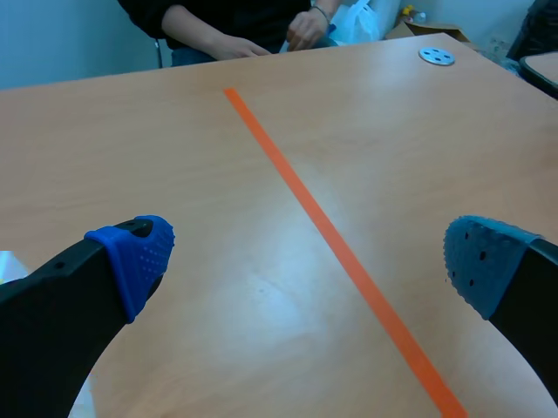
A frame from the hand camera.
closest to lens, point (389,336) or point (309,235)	point (389,336)
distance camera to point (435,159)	18.8 inches
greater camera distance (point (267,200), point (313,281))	point (267,200)
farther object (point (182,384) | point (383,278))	point (383,278)
